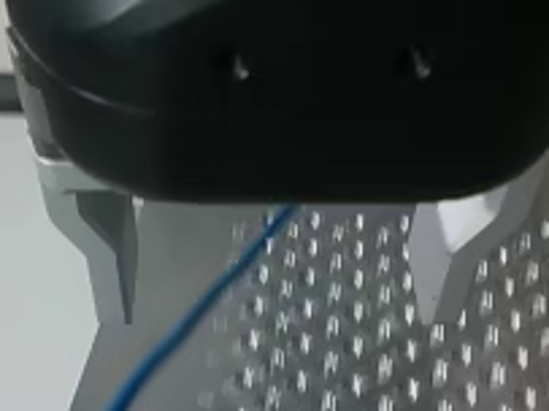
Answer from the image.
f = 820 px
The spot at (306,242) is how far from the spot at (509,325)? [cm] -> About 9.3 centimetres.
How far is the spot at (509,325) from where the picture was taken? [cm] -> About 32.5 centimetres.
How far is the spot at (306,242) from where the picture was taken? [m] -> About 0.368 metres.
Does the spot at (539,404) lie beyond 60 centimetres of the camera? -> No.
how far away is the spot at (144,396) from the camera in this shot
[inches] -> About 11.7 inches.
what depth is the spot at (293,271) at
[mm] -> About 352 millimetres.
